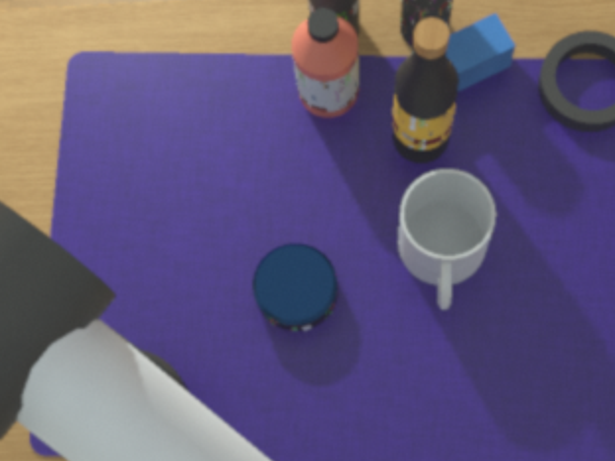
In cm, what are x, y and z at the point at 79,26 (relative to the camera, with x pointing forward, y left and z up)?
(126.9, 25.0, 22.4)

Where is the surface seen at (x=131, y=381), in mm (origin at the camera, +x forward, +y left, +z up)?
(616, 96, -82)

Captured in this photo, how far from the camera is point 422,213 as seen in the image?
117.4 cm

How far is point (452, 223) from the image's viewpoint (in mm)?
1169

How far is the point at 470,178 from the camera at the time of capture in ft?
3.565

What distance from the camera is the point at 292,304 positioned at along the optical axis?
44.11 inches

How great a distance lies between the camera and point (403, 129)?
3.703 feet

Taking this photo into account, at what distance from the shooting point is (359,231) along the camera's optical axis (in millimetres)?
1176

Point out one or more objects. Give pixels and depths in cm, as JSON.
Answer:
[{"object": "bottle", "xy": [326, 64], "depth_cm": 111.1}, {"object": "mug", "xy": [444, 229], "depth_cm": 116.7}]

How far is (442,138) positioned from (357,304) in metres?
0.188

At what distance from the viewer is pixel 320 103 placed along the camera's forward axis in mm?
1185

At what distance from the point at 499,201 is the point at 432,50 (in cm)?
25.0

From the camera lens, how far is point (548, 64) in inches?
47.04
